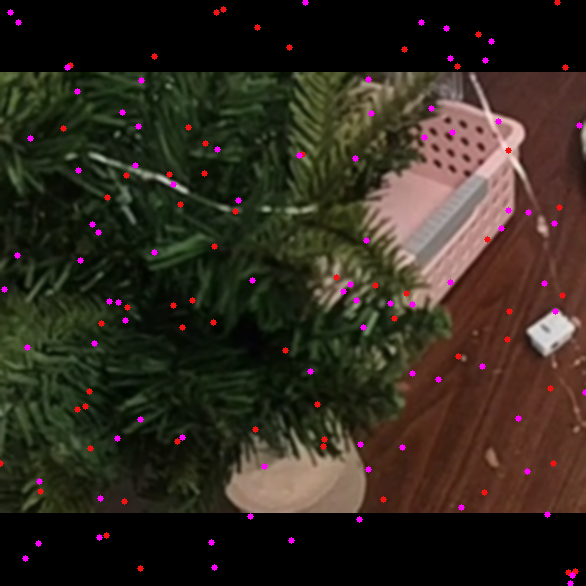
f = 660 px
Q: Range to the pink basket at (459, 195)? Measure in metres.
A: 0.41
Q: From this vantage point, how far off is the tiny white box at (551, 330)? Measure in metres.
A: 0.41
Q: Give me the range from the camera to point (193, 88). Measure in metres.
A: 0.20
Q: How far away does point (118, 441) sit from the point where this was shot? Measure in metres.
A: 0.17
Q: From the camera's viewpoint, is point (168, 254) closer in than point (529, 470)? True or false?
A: True.
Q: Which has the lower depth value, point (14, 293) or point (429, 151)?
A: point (14, 293)
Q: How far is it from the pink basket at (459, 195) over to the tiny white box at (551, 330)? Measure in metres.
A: 0.11
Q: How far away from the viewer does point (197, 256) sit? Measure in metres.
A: 0.17
